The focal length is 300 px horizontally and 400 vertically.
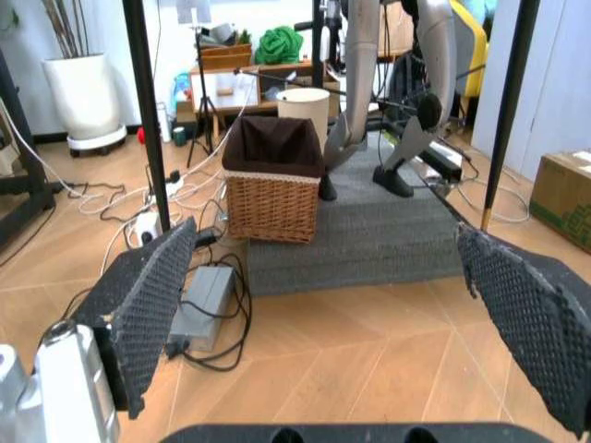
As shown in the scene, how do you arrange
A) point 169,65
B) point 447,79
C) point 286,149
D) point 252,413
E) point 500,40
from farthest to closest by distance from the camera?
point 169,65
point 500,40
point 286,149
point 447,79
point 252,413

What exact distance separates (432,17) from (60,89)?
2194 millimetres

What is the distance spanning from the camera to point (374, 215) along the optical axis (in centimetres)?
113.5

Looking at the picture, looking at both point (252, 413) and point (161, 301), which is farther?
point (252, 413)

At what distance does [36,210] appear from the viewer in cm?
145.5

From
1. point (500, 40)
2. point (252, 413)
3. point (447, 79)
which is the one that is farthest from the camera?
point (500, 40)

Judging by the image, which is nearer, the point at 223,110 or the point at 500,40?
the point at 500,40

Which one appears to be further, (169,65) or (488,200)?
(169,65)

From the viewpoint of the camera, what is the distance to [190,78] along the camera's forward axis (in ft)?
7.01

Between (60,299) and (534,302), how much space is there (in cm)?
132.2

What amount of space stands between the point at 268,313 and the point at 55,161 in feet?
6.74

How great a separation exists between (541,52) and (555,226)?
719 mm

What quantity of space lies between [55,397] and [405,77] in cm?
242.1

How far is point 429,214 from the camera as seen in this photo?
3.687ft

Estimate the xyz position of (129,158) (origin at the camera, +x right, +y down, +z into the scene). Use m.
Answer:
(-1.139, -0.332, 2.068)

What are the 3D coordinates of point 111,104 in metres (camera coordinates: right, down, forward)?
(-1.304, -0.630, 2.123)

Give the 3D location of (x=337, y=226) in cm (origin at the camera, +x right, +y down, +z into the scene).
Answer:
(16.3, 1.3, 108.7)

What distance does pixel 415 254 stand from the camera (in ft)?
3.28

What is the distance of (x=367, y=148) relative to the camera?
166.0cm

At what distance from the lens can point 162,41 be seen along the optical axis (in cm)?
228.5

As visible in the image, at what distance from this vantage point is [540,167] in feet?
4.09

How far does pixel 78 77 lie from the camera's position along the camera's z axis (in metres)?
1.92

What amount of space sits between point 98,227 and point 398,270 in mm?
1340
